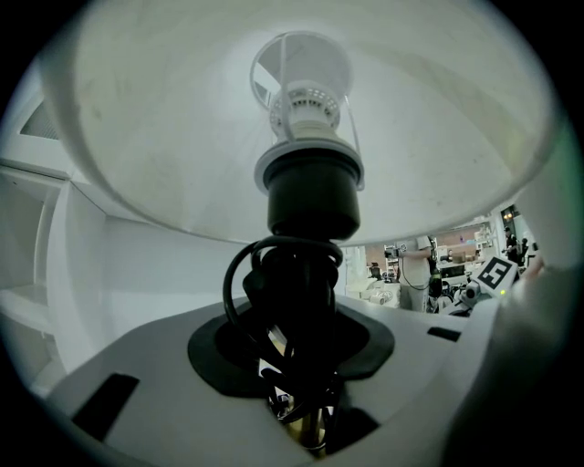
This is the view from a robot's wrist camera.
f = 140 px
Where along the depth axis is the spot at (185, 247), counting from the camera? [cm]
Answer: Around 38.8 cm
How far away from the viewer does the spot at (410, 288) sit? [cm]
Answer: Around 121.0 cm
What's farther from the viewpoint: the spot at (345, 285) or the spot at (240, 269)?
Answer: The spot at (345, 285)
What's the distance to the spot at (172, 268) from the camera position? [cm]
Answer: Around 34.6 cm
